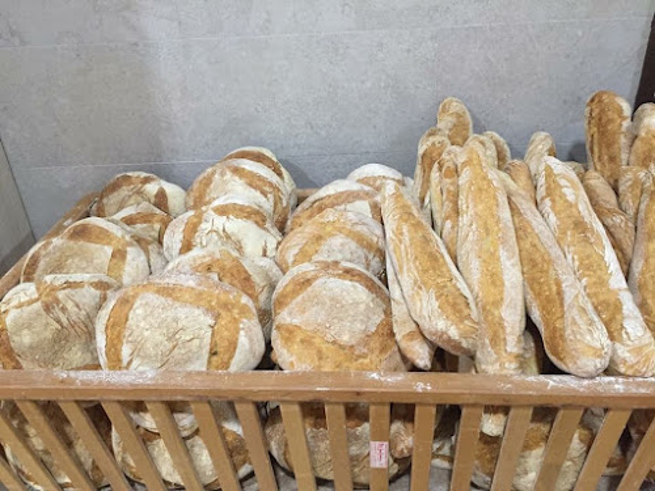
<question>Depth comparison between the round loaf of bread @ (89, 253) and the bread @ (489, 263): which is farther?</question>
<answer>round loaf of bread</answer>
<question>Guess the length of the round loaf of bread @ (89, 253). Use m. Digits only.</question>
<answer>0.24</answer>
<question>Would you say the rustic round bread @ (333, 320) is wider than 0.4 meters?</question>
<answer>nope</answer>
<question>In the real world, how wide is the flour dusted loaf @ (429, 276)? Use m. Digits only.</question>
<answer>0.09</answer>
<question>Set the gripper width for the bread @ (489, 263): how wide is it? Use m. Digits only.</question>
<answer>0.10</answer>
